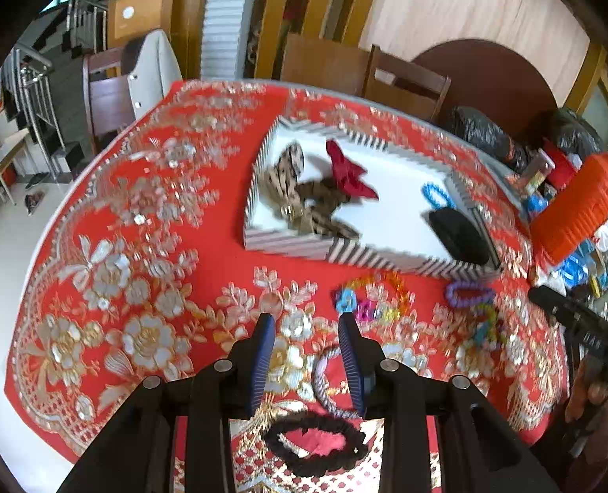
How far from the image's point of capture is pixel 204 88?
46.3 centimetres

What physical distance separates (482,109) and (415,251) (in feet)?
4.040

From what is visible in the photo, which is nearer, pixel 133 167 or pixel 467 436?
pixel 467 436

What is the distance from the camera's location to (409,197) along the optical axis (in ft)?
1.107

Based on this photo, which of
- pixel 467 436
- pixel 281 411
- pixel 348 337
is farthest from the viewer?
pixel 281 411

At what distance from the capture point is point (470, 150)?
590 millimetres

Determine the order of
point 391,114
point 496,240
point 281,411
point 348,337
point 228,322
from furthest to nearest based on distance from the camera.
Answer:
point 391,114, point 496,240, point 228,322, point 281,411, point 348,337

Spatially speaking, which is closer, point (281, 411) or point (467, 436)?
point (467, 436)

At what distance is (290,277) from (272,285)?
2.0 cm

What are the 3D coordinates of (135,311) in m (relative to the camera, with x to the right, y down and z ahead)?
(-0.151, 0.056, 0.172)

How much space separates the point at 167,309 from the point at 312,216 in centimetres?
16.3

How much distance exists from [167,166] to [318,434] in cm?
35.4

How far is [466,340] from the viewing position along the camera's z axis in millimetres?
216

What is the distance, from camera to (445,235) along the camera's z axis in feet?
0.947

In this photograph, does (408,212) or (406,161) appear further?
(406,161)

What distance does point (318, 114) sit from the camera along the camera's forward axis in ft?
1.499

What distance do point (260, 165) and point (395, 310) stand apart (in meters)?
0.216

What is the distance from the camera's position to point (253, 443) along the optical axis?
0.133m

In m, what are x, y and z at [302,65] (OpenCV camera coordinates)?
(-0.009, -0.786, 0.832)

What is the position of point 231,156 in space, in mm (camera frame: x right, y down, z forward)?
(-103, -130, 319)

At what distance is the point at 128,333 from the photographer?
159 mm

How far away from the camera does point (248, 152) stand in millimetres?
330

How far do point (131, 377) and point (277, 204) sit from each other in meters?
0.221
